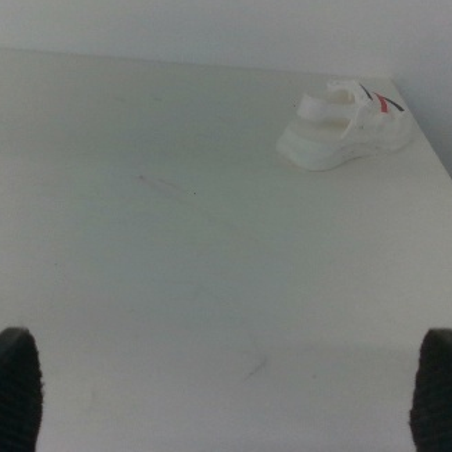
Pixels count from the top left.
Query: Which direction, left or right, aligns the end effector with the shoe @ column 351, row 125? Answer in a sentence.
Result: To center on the shoe @ column 351, row 125, the arm must translate right.
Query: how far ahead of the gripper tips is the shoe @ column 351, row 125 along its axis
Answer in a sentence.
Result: Counting only the direction the gripper points, the shoe @ column 351, row 125 is ahead of the jaw tips by 36.2 cm.
